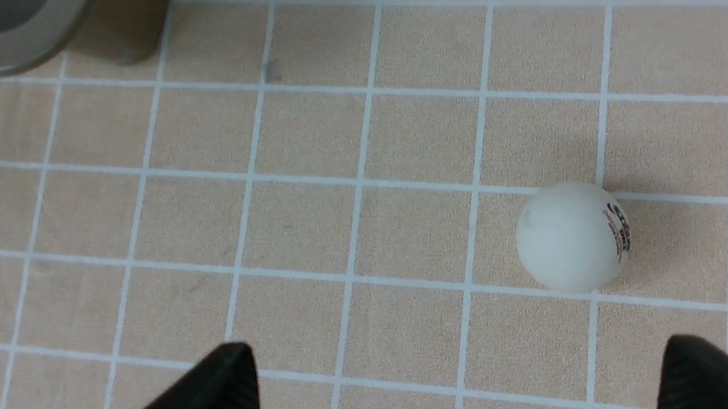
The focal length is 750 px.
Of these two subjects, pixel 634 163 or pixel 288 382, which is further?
pixel 288 382

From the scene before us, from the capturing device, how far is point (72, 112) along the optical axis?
0.34 m

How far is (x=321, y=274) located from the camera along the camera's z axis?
0.30 metres

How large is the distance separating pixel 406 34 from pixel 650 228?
12.6 cm

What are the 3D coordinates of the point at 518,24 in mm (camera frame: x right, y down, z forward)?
(63, -74, 300)

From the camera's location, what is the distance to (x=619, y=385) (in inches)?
10.45

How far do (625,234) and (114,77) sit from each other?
9.07 inches

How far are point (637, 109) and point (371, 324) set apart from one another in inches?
5.24

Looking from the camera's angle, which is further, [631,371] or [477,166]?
[477,166]

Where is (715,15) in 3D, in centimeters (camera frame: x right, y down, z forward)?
(13.6, -7.4, 28.0)

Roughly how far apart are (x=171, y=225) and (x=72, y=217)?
47mm

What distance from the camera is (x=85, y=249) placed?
33.1 cm

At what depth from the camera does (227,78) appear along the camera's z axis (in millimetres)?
329

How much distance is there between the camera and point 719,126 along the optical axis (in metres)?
0.27

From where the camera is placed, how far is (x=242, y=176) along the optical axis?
319mm

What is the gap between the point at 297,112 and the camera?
0.32 metres
